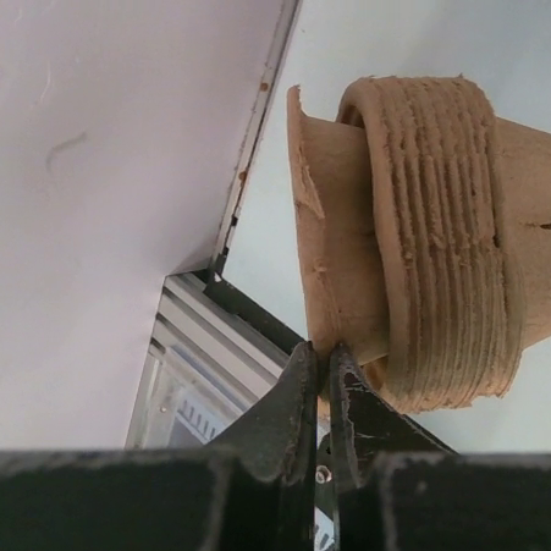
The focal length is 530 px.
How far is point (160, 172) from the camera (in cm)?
42.5
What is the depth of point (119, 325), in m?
0.483
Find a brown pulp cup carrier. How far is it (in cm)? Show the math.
Location: (447, 277)
Opposite edges: (428, 78), (467, 404)
Size in the image = √((467 - 428)² + (404 - 78)²) = 328 px
Real size ≈ 8.7 cm
Depth = focal length · real size / size in the image = 530 · 8.7 / 328 = 14.1 cm
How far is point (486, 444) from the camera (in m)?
0.343
